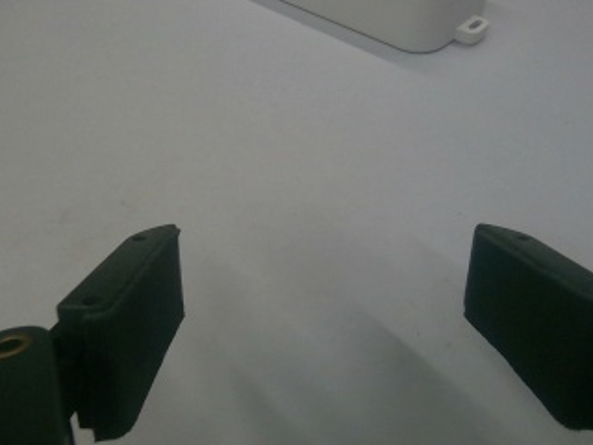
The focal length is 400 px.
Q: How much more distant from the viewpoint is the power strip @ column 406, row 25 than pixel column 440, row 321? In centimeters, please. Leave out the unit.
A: 8.1
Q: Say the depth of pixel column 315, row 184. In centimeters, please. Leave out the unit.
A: 15.9
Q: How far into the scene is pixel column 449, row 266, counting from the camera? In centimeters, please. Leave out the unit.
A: 13.5
